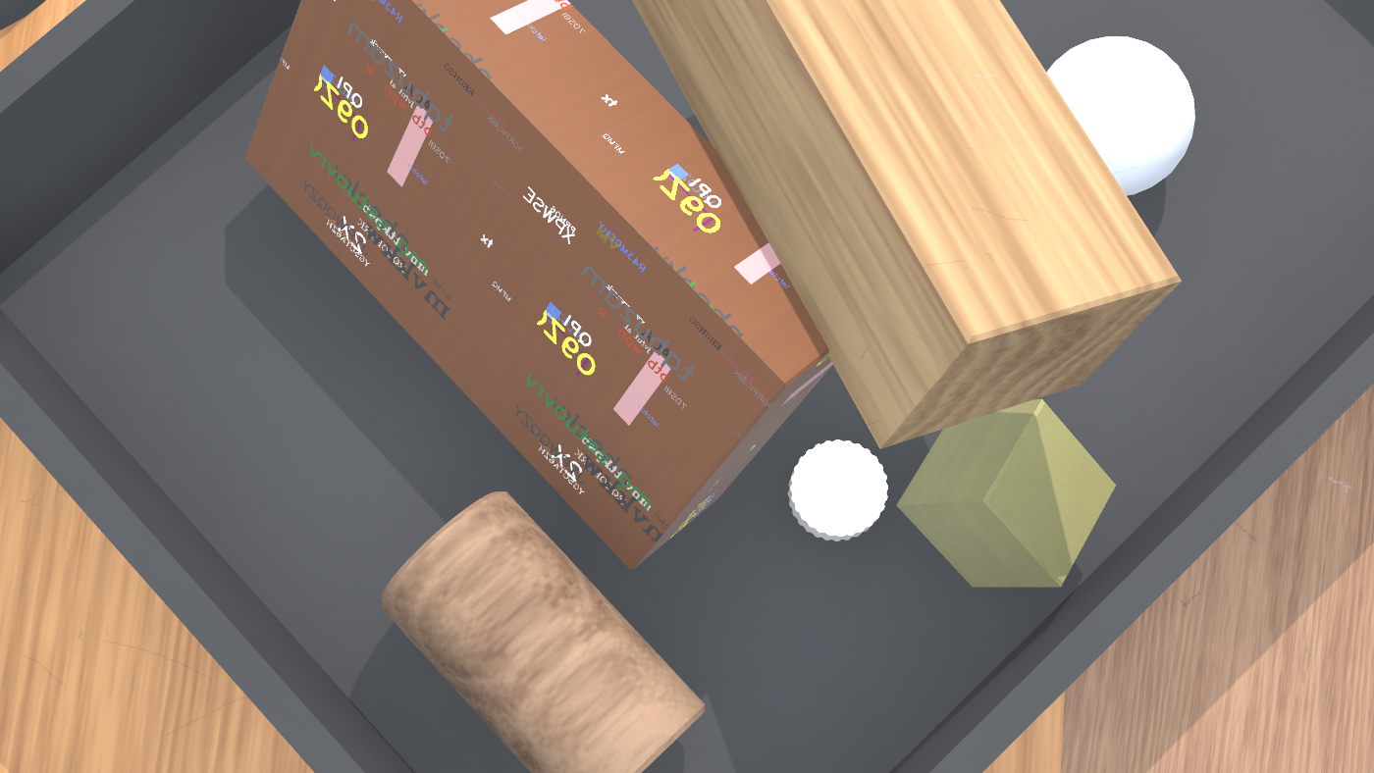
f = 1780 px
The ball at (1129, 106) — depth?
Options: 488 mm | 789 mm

488 mm

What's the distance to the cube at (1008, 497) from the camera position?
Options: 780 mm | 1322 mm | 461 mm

461 mm

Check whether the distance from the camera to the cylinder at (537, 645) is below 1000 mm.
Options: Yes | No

Yes

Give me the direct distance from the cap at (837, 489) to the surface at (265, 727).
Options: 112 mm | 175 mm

175 mm

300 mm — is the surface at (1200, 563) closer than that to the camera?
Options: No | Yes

No

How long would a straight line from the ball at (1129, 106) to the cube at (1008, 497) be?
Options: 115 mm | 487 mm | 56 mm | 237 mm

115 mm

